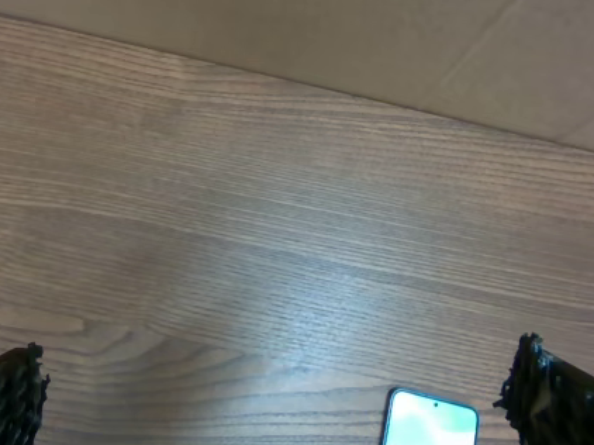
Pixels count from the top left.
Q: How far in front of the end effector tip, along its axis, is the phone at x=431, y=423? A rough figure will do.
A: 19 centimetres ahead.
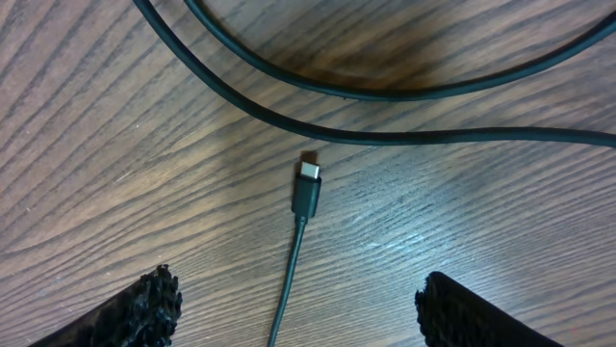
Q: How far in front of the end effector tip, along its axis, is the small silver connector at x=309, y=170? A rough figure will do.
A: 6 centimetres ahead.
